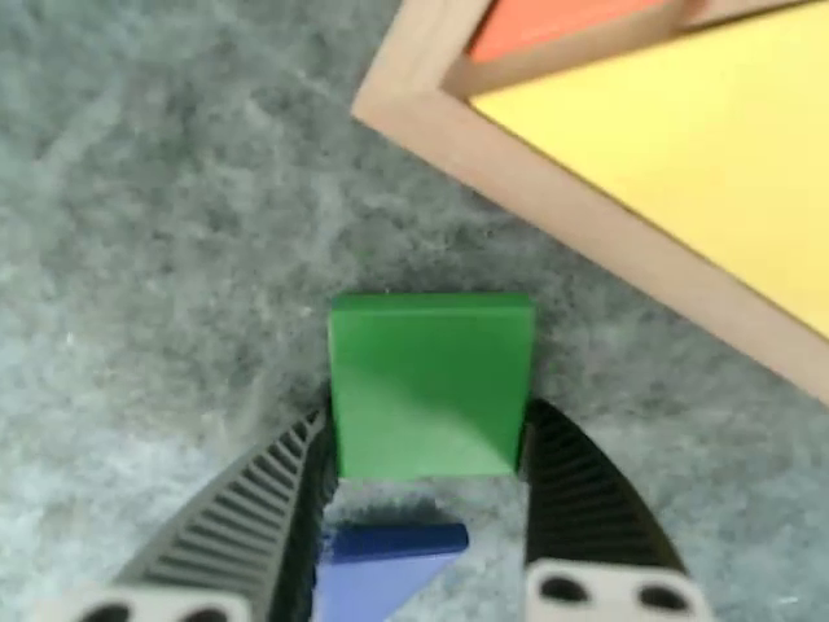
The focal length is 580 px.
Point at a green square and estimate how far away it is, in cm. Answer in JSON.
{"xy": [430, 368], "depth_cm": 10.6}
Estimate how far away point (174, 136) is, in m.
0.093
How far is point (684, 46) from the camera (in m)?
0.083
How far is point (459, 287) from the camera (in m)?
0.109
